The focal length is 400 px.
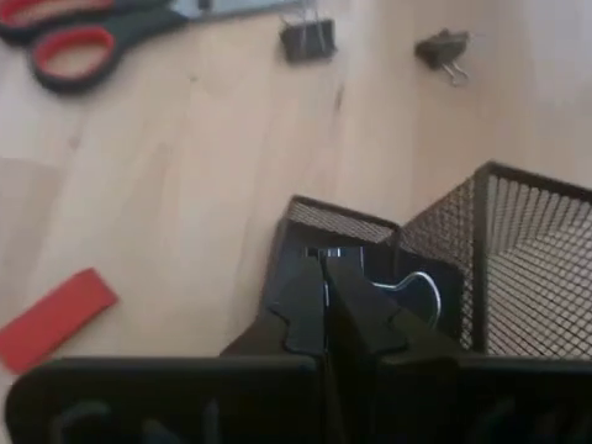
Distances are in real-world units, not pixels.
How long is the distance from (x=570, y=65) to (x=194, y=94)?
279mm

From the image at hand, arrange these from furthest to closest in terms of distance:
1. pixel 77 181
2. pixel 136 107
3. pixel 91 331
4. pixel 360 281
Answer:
pixel 136 107 > pixel 77 181 > pixel 91 331 > pixel 360 281

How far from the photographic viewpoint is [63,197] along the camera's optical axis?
7.34 inches

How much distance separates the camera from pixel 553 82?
295 mm

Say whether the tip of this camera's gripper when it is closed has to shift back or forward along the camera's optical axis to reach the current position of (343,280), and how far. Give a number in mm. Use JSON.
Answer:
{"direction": "back", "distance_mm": 18}

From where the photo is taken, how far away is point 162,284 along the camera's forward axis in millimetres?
184

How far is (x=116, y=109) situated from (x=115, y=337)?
4.67 inches

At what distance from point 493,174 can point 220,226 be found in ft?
0.412

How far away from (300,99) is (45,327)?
0.583 feet

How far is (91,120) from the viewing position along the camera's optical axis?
0.668 feet

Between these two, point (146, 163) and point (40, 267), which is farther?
point (146, 163)

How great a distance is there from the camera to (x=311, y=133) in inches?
9.19

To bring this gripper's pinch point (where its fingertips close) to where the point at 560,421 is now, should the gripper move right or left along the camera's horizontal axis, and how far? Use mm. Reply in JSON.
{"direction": "right", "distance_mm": 18}

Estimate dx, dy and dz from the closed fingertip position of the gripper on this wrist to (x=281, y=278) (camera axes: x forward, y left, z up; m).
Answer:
(0.081, 0.013, -0.008)

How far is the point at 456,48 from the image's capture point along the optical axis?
0.903 ft

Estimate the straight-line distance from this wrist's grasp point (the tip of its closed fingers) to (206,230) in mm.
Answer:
103

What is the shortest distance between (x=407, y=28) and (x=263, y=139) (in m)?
0.142

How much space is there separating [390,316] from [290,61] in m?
0.210

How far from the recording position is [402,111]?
0.255 meters

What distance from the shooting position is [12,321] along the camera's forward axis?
0.531 ft

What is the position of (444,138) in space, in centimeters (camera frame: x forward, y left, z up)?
(25.5, -9.3, 5.2)

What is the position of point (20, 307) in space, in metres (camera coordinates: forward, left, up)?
(0.166, 0.119, -0.037)

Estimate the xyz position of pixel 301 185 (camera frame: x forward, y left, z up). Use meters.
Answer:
(0.221, -0.003, 0.020)

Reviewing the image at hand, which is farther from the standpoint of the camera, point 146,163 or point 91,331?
point 146,163

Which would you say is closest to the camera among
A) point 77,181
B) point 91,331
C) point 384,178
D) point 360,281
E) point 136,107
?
point 360,281

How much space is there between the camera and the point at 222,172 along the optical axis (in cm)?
21.1

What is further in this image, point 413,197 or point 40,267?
point 413,197
